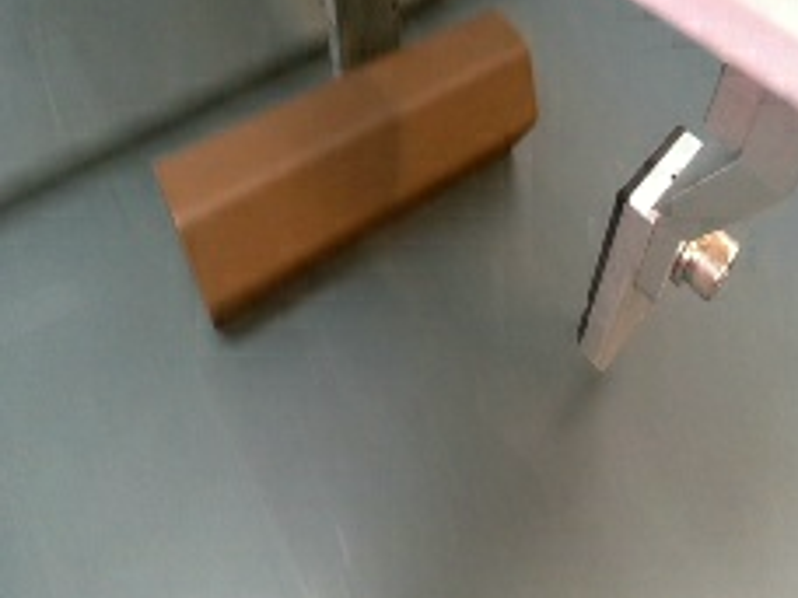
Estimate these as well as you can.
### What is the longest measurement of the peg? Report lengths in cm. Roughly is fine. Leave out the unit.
10

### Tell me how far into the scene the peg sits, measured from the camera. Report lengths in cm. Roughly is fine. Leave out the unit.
14

